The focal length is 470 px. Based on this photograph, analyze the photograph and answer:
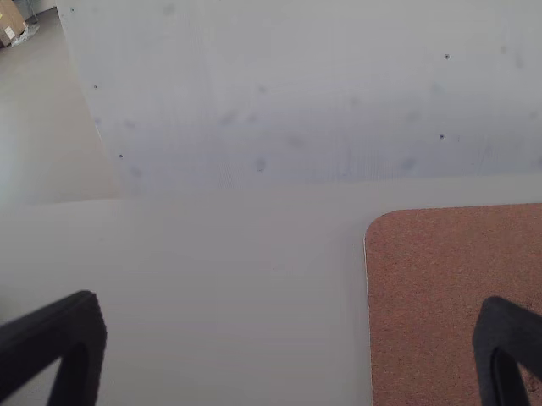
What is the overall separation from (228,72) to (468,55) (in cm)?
37.2

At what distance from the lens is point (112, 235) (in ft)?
1.46

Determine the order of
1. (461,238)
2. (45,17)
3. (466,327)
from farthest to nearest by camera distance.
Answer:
(45,17), (461,238), (466,327)

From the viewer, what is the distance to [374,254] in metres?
0.39

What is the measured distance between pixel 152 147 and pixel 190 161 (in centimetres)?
7.4

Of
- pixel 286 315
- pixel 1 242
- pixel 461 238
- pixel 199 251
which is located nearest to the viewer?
pixel 286 315

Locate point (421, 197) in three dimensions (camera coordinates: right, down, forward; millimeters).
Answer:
(124, -13, 435)

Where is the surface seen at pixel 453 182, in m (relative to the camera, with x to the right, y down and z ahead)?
(0.162, -0.029, 0.445)

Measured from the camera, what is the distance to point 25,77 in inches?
121.85

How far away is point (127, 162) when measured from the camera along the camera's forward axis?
2.671ft

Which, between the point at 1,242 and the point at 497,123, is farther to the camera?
the point at 497,123

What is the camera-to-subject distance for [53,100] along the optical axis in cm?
259.7

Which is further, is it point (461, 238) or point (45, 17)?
point (45, 17)

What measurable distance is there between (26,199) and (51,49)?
2.32 m

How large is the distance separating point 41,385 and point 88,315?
31.7cm

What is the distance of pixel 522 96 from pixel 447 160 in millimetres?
188

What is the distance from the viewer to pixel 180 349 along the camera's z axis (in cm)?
34.4

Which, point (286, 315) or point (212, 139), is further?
point (212, 139)

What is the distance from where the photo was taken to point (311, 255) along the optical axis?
0.40 meters

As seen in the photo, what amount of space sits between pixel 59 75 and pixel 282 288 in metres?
3.22

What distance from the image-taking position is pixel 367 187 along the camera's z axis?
0.45 meters

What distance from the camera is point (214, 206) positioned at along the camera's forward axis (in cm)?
45.9

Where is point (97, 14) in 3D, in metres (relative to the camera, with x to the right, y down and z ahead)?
(-0.300, -0.303, 0.601)
